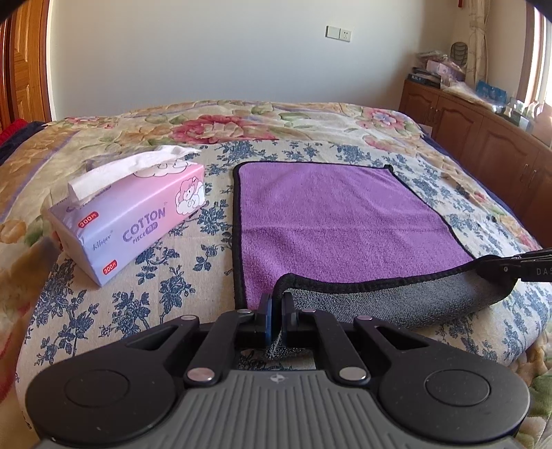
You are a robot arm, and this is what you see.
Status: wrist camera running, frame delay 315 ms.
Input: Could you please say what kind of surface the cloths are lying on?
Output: A bed with floral covers.
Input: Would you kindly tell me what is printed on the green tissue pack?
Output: The tissue pack is actually pink rather than green, and it has the word "COTTON" printed on it.
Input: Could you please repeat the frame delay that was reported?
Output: 315 ms.
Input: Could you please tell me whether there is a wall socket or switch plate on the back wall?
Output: Yes, there is.
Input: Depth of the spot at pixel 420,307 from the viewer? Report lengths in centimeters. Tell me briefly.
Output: The z-distance from the camera to the spot at pixel 420,307 is 17.2 cm.
